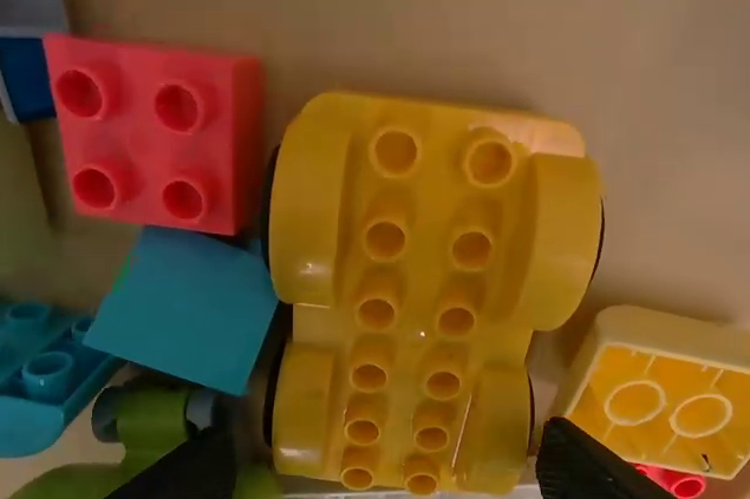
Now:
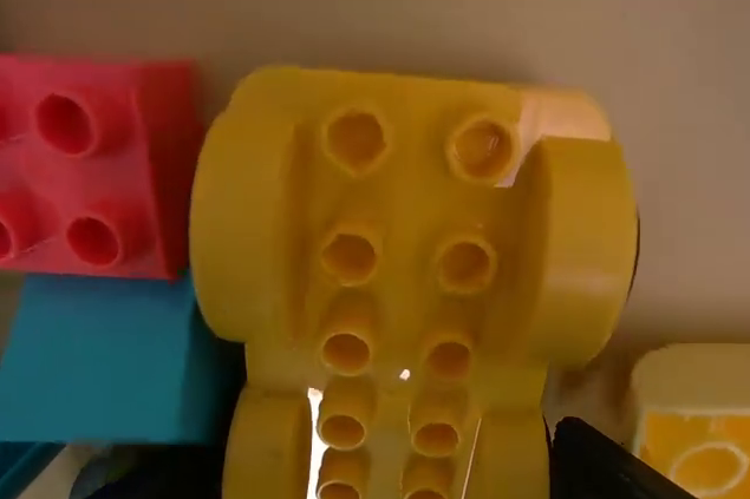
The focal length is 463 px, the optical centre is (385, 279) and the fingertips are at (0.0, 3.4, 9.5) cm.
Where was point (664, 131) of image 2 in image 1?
[629, 143]
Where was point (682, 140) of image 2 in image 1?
[642, 151]
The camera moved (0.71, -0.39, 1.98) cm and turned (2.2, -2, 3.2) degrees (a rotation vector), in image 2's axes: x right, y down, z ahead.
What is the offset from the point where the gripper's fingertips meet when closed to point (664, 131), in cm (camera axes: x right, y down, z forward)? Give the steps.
Match in image 1: (629, 143)
Lens distortion: small
Without the rotation = (629, 143) rotated by (-2.2, 2, -3.2) degrees = (640, 146)
Parallax in x = 640 − 664 = -24 px
Pixels from centre = 640 − 385 = 255 px
Depth = (focal length × move right − pixels from centre × move ahead) / parallax = (463 × 0.71 − 255 × 1.98) / (-24) = (328.73 − 504.9) / (-24) = -176.17 / (-24) = 7.3 cm
Right of the camera = (x − centre x) × depth / focal length = (664 − 385) × 7.3 / 463 = 4.4 cm
Down from the camera = (y − centre y) × depth / focal length = (131 − 279) × 7.3 / 463 = -2.3 cm
Offset = (right, down, depth) − fingertips = (4.4, -2.3, 7.3) − (0.0, 3.4, 9.5) = (4.4, -5.7, -2.2) cm
Between the fingers? no
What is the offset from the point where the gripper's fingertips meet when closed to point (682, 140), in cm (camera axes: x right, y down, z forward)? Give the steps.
Match in image 1: (642, 151)
Lens distortion: small
Without the rotation = (642, 151) rotated by (-2.2, 2, -3.2) degrees = (654, 153)
Parallax in x = 654 − 682 = -28 px
Pixels from centre = 654 − 385 = 269 px
Depth = (focal length × move right − pixels from centre × move ahead) / parallax = (463 × 0.71 − 269 × 1.98) / (-28) = (328.73 − 532.62) / (-28) = -203.89 / (-28) = 7.3 cm
Right of the camera = (x − centre x) × depth / focal length = (682 − 385) × 7.3 / 463 = 4.7 cm
Down from the camera = (y − centre y) × depth / focal length = (140 − 279) × 7.3 / 463 = -2.2 cm
Offset = (right, down, depth) − fingertips = (4.7, -2.2, 7.3) − (0.0, 3.4, 9.5) = (4.7, -5.6, -2.2) cm
Between the fingers? no
